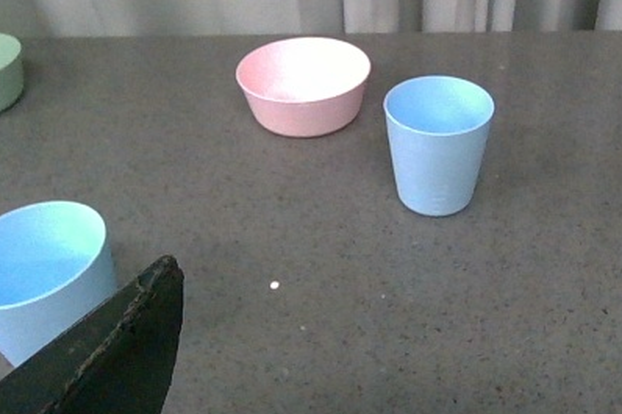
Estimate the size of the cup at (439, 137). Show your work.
True span ≈ 10.3 cm
Edges: (439, 75), (439, 214)
Apparent span = 214 − 75 = 139 px
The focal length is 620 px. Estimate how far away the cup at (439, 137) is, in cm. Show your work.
Depth = focal length × true span ÷ apparent span = 620 × 10.3 ÷ 139 = 45.9 cm
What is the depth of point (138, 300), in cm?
8.5
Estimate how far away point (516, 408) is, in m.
0.33
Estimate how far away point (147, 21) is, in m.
0.74
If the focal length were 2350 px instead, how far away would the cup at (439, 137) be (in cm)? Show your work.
Depth = focal length × true span ÷ apparent span = 2350 × 10.3 ÷ 139 = 174.1 cm
